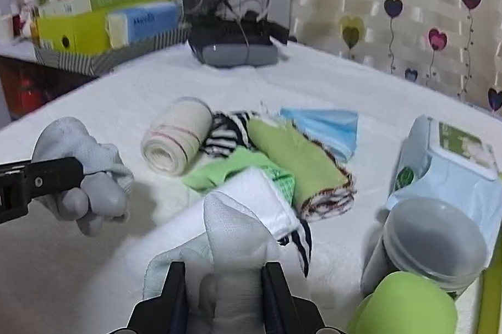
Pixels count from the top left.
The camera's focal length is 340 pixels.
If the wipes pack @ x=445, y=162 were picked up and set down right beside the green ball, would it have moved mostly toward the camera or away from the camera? toward the camera
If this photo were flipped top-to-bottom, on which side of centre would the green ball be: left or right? right
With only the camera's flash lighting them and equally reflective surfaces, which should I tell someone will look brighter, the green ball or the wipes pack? the green ball
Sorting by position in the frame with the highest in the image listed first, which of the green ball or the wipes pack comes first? the wipes pack
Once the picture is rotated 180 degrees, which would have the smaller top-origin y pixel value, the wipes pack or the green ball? the green ball
